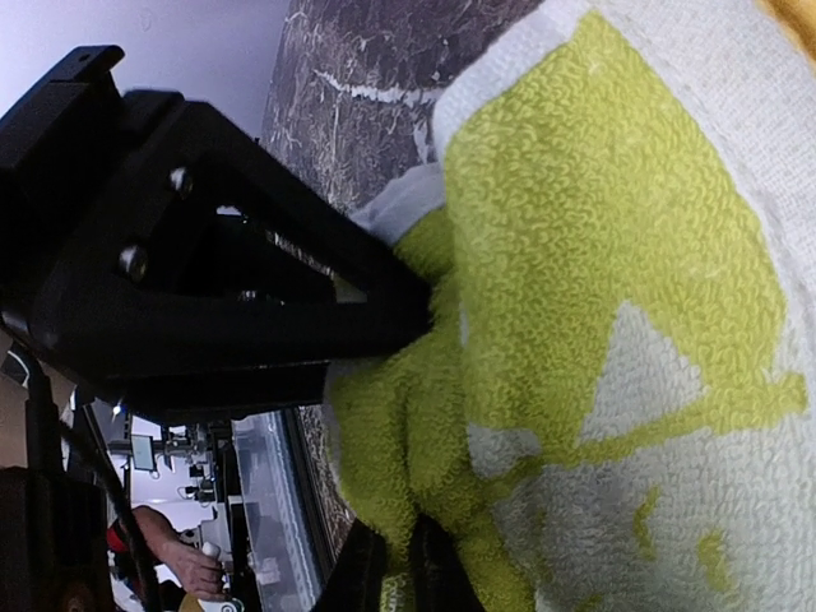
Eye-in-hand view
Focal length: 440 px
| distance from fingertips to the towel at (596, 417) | 5.7cm |
